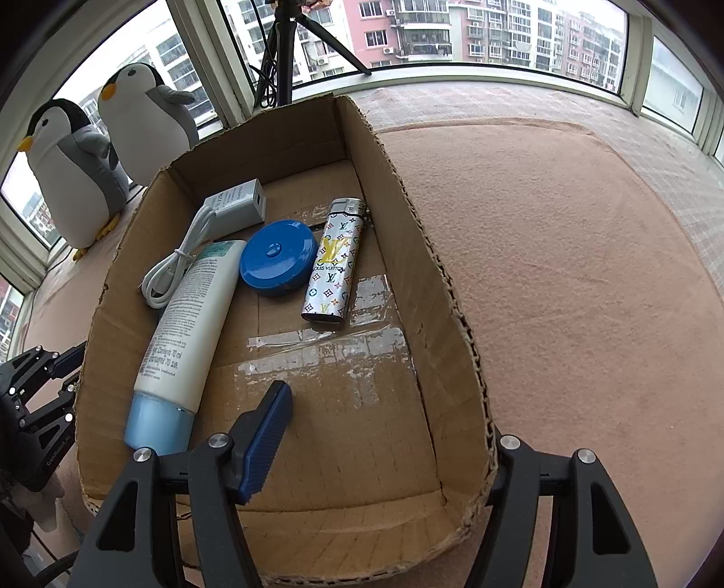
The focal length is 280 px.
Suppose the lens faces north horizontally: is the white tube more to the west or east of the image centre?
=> West
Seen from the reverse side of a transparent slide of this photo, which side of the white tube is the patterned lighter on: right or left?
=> Left
